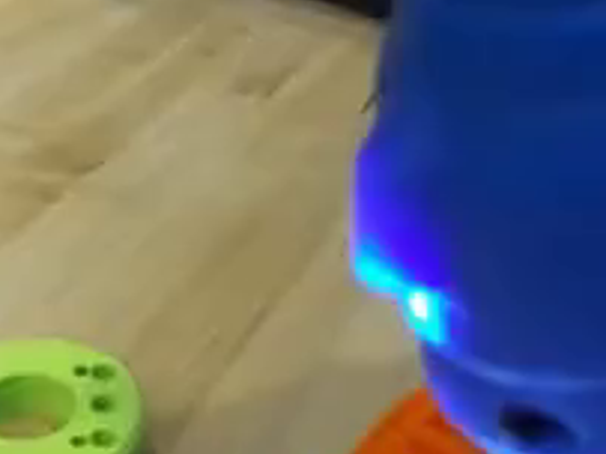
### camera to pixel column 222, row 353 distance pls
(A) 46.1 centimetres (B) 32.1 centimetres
(A) 46.1 centimetres

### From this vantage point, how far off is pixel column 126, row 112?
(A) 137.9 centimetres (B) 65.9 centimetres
(B) 65.9 centimetres

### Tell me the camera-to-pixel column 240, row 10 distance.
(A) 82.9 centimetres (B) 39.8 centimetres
(A) 82.9 centimetres

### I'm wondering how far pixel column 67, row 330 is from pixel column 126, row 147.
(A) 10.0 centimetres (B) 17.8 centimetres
(B) 17.8 centimetres

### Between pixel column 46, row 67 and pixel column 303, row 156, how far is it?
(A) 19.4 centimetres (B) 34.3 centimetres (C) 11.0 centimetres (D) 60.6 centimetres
(A) 19.4 centimetres

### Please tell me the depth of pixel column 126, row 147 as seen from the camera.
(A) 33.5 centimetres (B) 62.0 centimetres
(B) 62.0 centimetres

